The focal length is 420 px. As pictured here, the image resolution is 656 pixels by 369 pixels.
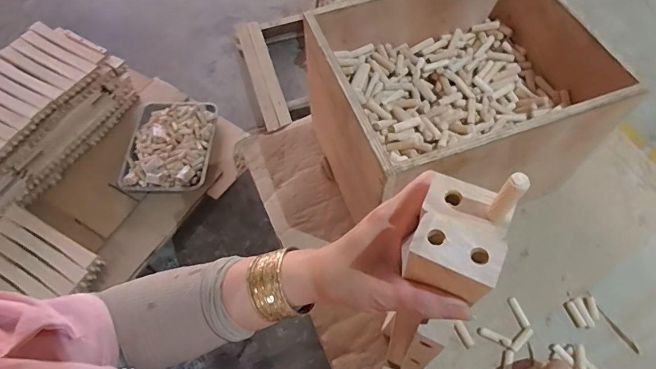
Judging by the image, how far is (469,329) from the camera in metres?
0.566

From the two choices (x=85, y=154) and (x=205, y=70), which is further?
(x=205, y=70)

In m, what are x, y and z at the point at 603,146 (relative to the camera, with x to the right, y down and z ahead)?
(0.459, -0.064, 0.706)

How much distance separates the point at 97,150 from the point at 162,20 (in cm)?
81.9

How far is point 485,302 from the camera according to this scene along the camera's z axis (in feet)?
1.923

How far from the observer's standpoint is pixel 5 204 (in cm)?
148.2

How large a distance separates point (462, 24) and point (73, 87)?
4.943 ft

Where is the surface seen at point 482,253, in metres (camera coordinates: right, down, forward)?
(0.083, 0.037, 0.229)

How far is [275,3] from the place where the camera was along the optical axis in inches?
91.20

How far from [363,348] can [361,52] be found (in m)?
0.412

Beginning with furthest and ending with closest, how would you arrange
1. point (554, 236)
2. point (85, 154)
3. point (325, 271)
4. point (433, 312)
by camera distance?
point (85, 154) > point (554, 236) > point (325, 271) > point (433, 312)

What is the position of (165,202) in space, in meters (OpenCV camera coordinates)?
(-0.579, 0.064, 1.499)

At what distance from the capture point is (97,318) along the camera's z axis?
1.126ft

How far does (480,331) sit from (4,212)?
64.23 inches

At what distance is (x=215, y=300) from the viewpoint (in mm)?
334

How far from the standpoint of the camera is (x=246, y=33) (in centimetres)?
201.5

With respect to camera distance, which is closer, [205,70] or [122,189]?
[122,189]

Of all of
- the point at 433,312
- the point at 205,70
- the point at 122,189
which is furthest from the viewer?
the point at 205,70

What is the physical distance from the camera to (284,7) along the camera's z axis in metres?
2.170

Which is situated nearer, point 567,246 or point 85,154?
point 567,246

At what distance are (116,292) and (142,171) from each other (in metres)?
1.252

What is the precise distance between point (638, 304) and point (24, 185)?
1.792 meters

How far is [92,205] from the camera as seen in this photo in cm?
158.2
